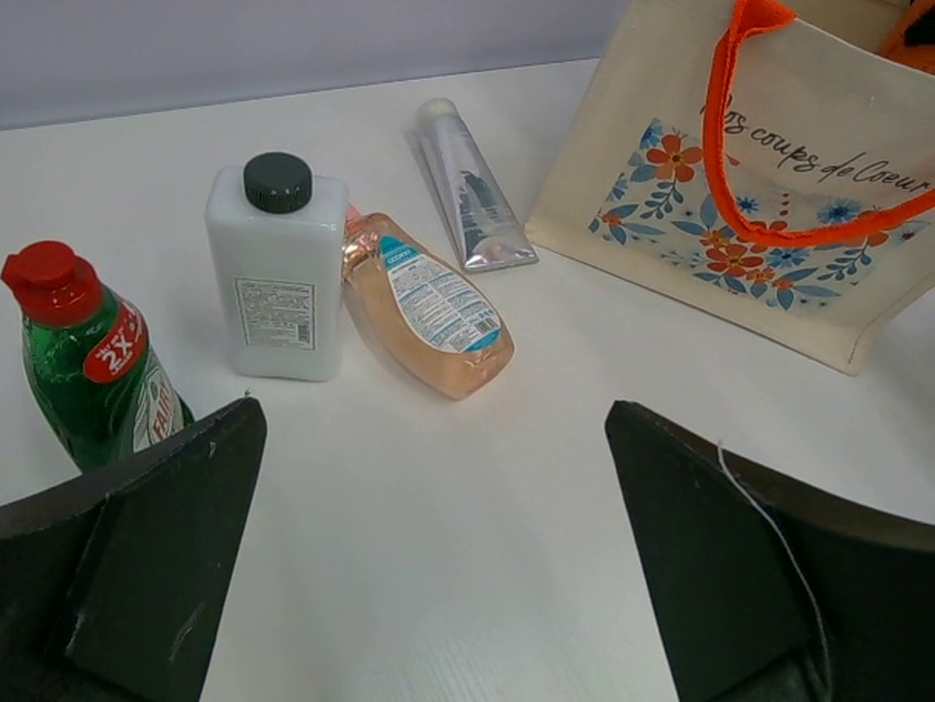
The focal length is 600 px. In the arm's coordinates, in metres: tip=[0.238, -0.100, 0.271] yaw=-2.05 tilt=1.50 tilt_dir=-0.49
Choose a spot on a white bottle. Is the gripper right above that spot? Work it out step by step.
White bottle: pixel (275, 217)
Spot straight below the gripper: (366, 627)
Error right in the picture ~ -0.074 m
Error up in the picture ~ 0.166 m
Picture right, in the arm's axes = (cos(yaw), sin(yaw)) = (cos(-2.05), sin(-2.05)) = (-0.461, -0.887)
Picture up, in the arm's axes = (-sin(yaw), cos(yaw)) = (0.887, -0.461)
Move = error right * picture right + error up * picture up = -0.074 * (-0.461, -0.887) + 0.166 * (0.887, -0.461) = (0.181, -0.011) m
New position = tip + move = (0.238, -0.100) + (0.181, -0.011) = (0.419, -0.111) m
Length of the move = sqrt(0.181**2 + (-0.011)**2) = 0.181 m
Lined up (within 0.02 m)? 0.181 >= 0.02, so no
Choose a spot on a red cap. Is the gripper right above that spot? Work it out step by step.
Red cap: pixel (56, 286)
Spot straight below the gripper: (366, 627)
Error right in the picture ~ -0.140 m
Error up in the picture ~ 0.078 m
Picture right, in the arm's axes = (cos(yaw), sin(yaw)) = (cos(-2.05), sin(-2.05)) = (-0.461, -0.887)
Picture up, in the arm's axes = (-sin(yaw), cos(yaw)) = (0.887, -0.461)
Move = error right * picture right + error up * picture up = -0.140 * (-0.461, -0.887) + 0.078 * (0.887, -0.461) = (0.134, 0.088) m
New position = tip + move = (0.238, -0.100) + (0.134, 0.088) = (0.372, -0.012) m
Length of the move = sqrt(0.134**2 + 0.088**2) = 0.160 m
Lined up (within 0.02 m)? 0.160 >= 0.02, so no
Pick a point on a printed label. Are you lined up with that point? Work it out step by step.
Printed label: pixel (446, 311)
Spot straight below the gripper: (366, 627)
Error right in the picture ~ 0.038 m
Error up in the picture ~ 0.207 m
Picture right, in the arm's axes = (cos(yaw), sin(yaw)) = (cos(-2.05), sin(-2.05)) = (-0.461, -0.887)
Picture up, in the arm's axes = (-sin(yaw), cos(yaw)) = (0.887, -0.461)
Move = error right * picture right + error up * picture up = 0.038 * (-0.461, -0.887) + 0.207 * (0.887, -0.461) = (0.166, -0.129) m
New position = tip + move = (0.238, -0.100) + (0.166, -0.129) = (0.404, -0.229) m
Length of the move = sqrt(0.166**2 + (-0.129)**2) = 0.210 m
Lined up (within 0.02 m)? 0.210 >= 0.02, so no
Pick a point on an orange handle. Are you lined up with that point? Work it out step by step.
Orange handle: pixel (759, 14)
Spot straight below the gripper: (366, 627)
Error right in the picture ~ 0.198 m
Error up in the picture ~ 0.306 m
Picture right, in the arm's axes = (cos(yaw), sin(yaw)) = (cos(-2.05), sin(-2.05)) = (-0.461, -0.887)
Picture up, in the arm's axes = (-sin(yaw), cos(yaw)) = (0.887, -0.461)
Move = error right * picture right + error up * picture up = 0.198 * (-0.461, -0.887) + 0.306 * (0.887, -0.461) = (0.180, -0.317) m
New position = tip + move = (0.238, -0.100) + (0.180, -0.317) = (0.418, -0.417) m
Length of the move = sqrt(0.180**2 + (-0.317)**2) = 0.365 m
Lined up (within 0.02 m)? 0.365 >= 0.02, so no
